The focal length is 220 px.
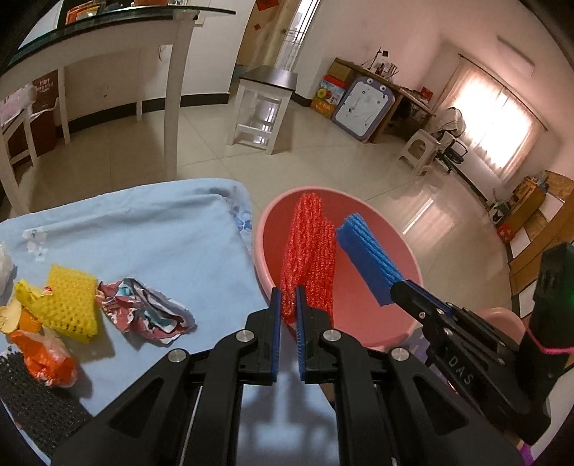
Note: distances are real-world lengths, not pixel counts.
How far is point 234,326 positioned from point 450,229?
2.136 meters

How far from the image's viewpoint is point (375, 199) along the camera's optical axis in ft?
4.564

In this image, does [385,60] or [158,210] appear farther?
[385,60]

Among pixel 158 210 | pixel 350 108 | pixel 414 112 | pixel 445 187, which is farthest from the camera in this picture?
pixel 414 112

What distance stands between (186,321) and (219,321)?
0.099ft

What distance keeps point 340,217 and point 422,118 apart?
14.017 ft

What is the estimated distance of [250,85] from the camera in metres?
0.957

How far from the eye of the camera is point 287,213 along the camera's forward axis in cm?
27.2

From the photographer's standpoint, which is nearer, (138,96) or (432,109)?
(138,96)

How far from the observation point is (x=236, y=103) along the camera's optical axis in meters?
1.042

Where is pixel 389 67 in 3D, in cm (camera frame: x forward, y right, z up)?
(230.8, 153.2, 252.3)

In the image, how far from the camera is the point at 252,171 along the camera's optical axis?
3.753ft

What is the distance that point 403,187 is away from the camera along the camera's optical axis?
67.72 inches

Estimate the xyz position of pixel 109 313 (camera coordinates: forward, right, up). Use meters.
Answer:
(0.128, -0.145, -0.063)

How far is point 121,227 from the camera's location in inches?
7.67

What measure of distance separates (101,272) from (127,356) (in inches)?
3.49

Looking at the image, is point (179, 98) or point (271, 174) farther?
point (271, 174)

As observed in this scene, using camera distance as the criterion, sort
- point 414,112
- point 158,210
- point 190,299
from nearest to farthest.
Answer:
point 190,299 → point 158,210 → point 414,112

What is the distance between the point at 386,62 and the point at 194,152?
3056 millimetres

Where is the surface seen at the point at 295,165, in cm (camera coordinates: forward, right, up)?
(132.3, 5.2, 44.1)

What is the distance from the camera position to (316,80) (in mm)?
2080

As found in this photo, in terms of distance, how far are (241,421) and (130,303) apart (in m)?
0.125

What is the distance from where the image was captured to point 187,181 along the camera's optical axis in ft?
0.831
